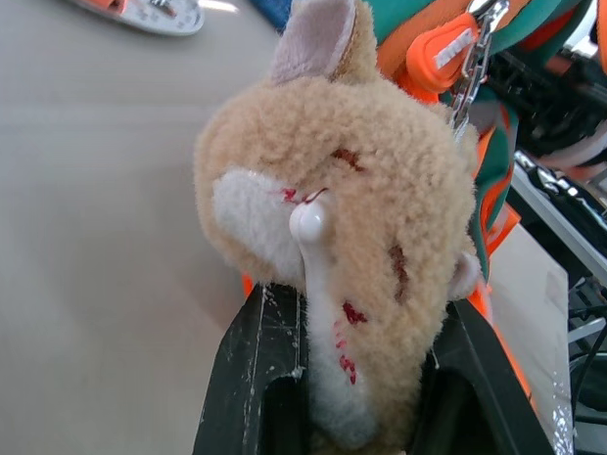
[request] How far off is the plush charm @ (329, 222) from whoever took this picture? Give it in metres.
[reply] roughly 0.062 metres
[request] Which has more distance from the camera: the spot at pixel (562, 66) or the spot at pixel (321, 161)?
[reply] the spot at pixel (562, 66)
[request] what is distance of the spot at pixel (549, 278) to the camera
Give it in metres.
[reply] roughly 0.584 metres
